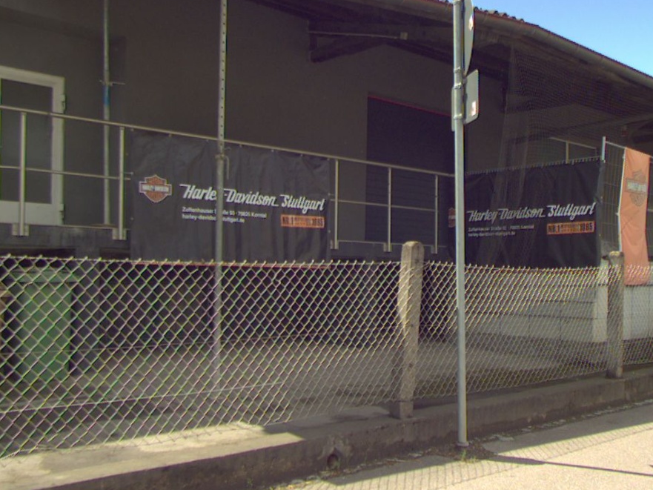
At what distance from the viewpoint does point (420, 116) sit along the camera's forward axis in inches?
542

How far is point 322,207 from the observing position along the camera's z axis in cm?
1166

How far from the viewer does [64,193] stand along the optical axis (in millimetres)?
9558

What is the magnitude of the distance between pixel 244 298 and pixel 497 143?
21.9 ft

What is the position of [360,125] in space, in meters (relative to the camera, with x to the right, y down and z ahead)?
(0.57, -1.90, 12.25)

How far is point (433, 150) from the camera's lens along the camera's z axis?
548 inches

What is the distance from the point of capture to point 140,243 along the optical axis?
790 cm

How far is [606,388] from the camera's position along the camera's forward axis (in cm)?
717

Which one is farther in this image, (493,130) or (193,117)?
(493,130)

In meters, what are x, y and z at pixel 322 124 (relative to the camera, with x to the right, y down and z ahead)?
(-0.05, -1.85, 11.77)

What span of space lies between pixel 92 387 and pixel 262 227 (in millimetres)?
2916

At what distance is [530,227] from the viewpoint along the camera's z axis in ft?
32.8

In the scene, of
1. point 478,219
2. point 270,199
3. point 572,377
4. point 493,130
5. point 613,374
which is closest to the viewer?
point 613,374

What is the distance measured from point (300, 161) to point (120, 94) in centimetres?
258

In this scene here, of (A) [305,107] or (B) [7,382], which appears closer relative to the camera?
(B) [7,382]

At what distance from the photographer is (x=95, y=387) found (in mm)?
6880

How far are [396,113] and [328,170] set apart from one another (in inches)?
157

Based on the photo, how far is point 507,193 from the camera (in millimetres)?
10324

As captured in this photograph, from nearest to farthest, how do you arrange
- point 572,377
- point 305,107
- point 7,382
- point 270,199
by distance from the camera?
point 7,382, point 572,377, point 270,199, point 305,107

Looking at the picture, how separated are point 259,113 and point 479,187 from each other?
11.2ft

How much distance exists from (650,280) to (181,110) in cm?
687

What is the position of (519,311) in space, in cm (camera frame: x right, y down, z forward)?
(271, 90, 1017)
